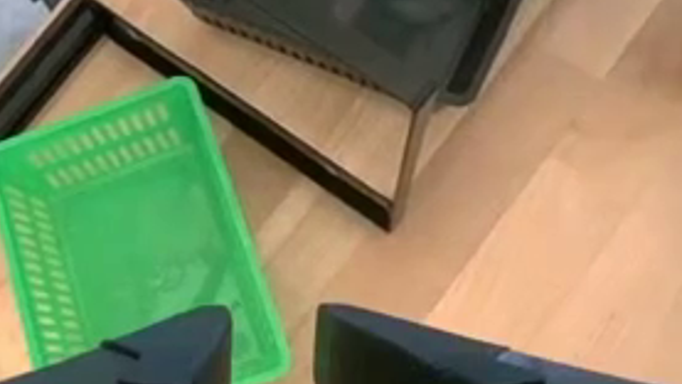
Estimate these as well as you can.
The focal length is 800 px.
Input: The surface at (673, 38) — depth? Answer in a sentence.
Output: The z-distance from the camera to the surface at (673, 38) is 0.444 metres.
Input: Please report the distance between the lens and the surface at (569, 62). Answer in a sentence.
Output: The estimated depth of the surface at (569, 62) from the camera is 0.440 metres.
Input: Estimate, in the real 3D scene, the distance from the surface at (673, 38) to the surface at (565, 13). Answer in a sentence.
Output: From the surface at (673, 38) to the surface at (565, 13) it is 0.054 metres.
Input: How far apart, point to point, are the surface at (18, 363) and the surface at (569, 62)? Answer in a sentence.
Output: A string stretched from the surface at (18, 363) to the surface at (569, 62) would measure 0.327 metres.
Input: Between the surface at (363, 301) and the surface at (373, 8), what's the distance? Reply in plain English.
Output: Straight-line distance, the surface at (363, 301) to the surface at (373, 8): 0.145 metres.
